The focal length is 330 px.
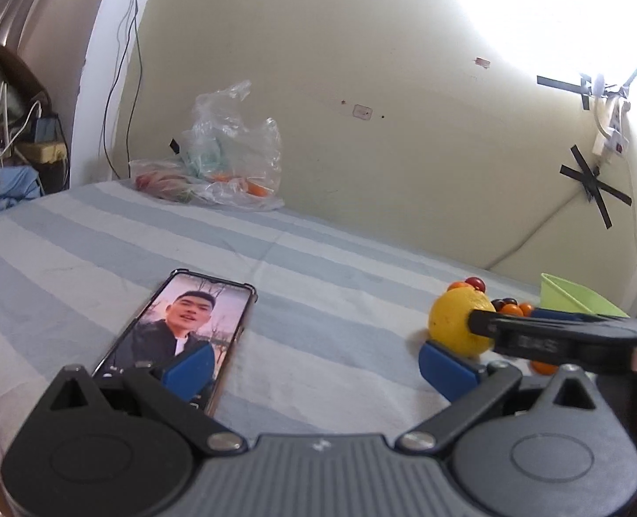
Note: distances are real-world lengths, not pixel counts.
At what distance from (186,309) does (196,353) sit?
0.125m

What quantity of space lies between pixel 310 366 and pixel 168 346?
98 millimetres

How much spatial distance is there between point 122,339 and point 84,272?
0.114 m

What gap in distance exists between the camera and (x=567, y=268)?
0.567 meters

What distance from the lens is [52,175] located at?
508mm

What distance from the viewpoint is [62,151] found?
0.512 m

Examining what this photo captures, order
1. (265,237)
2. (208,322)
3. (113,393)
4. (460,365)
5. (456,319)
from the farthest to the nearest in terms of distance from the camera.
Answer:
(265,237), (456,319), (208,322), (460,365), (113,393)

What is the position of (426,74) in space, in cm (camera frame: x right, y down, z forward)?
(19.9, -34.4, 51.6)

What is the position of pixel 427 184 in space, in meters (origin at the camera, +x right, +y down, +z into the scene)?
(0.205, -0.141, 0.585)

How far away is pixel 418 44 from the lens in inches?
19.63

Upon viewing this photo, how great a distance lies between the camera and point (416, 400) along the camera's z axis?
0.685ft

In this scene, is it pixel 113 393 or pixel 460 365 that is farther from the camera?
pixel 460 365

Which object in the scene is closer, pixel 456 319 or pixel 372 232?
pixel 456 319

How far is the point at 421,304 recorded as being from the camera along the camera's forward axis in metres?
0.353

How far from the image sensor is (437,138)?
55.3 centimetres

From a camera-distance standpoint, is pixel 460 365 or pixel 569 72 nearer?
pixel 460 365

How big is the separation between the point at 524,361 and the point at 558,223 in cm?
43.1

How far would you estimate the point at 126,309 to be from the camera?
0.729 feet

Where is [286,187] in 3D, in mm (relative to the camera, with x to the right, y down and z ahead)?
(-63, -141, 638)

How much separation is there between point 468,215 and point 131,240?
0.567 m

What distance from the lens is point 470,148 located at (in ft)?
1.787

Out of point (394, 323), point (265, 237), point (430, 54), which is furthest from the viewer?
point (430, 54)

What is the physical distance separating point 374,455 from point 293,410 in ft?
0.458
